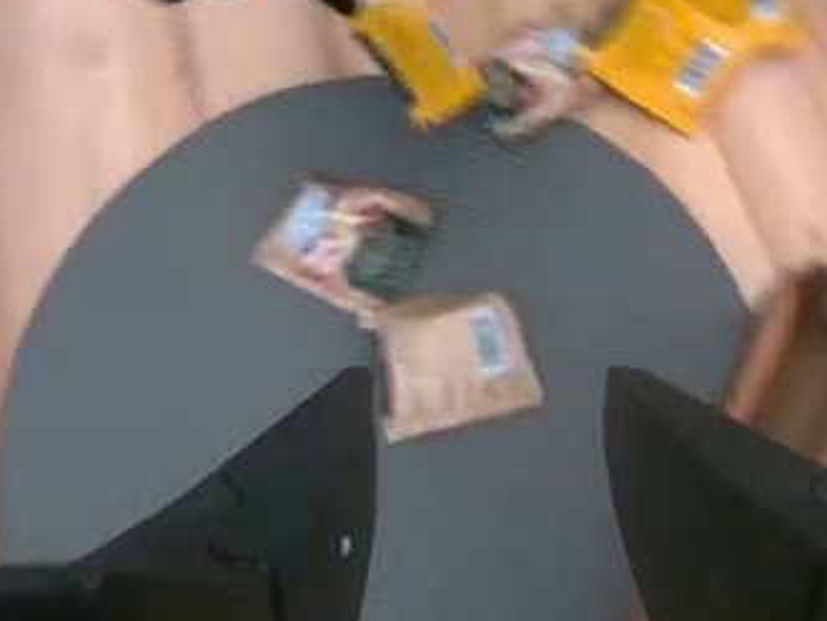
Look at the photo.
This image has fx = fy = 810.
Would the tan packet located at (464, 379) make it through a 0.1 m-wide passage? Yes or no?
yes
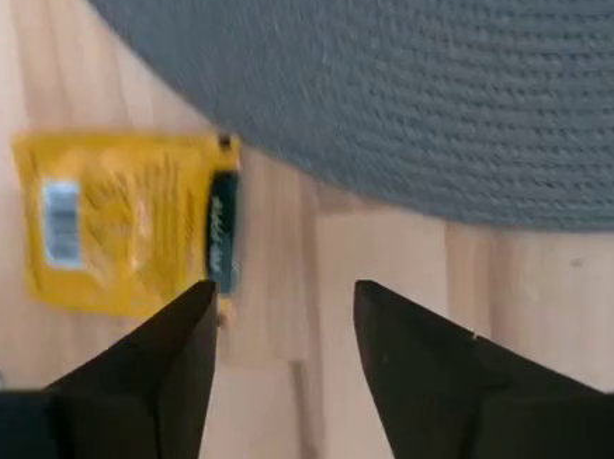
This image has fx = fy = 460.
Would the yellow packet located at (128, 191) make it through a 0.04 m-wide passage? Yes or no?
no
